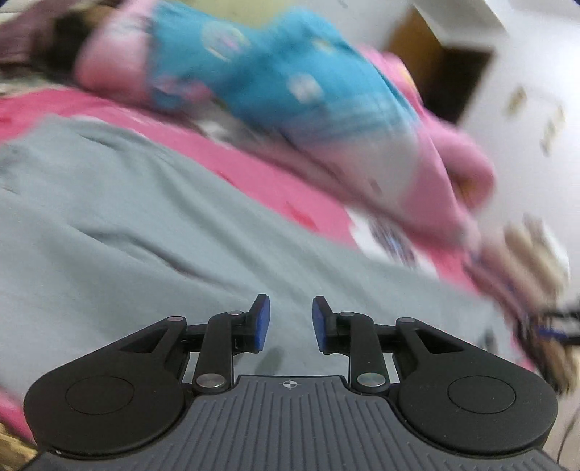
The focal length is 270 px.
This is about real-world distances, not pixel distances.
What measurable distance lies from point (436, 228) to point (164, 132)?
69.4 centimetres

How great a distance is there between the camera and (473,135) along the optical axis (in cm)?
173.4

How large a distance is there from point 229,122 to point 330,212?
331 mm

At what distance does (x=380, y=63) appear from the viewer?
0.655 m

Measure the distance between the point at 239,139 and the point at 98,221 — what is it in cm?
47.1

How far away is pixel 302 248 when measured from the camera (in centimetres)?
38.1

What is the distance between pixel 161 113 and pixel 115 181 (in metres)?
0.393

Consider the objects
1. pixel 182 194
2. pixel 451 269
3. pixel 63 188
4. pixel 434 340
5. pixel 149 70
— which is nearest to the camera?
pixel 434 340

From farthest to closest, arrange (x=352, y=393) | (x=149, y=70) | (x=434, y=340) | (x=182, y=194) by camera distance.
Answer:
(x=149, y=70), (x=182, y=194), (x=434, y=340), (x=352, y=393)

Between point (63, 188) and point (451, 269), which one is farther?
point (451, 269)

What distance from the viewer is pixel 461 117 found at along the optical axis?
6.190 ft

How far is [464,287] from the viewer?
0.593m

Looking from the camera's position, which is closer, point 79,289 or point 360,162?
point 79,289

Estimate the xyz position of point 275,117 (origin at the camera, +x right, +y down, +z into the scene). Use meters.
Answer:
(-0.034, -0.265, 0.563)

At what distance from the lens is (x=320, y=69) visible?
0.522 m

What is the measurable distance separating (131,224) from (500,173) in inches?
83.23

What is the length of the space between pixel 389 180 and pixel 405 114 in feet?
0.505

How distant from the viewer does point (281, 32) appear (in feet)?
1.703

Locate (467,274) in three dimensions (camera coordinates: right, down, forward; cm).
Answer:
(54.2, 11.5, 70.4)

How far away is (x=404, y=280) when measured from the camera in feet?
1.482

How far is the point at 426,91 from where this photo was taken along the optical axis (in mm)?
2361

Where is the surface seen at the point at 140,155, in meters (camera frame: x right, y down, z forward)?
(-0.217, -0.117, 0.336)

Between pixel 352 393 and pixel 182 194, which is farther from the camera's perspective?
pixel 182 194
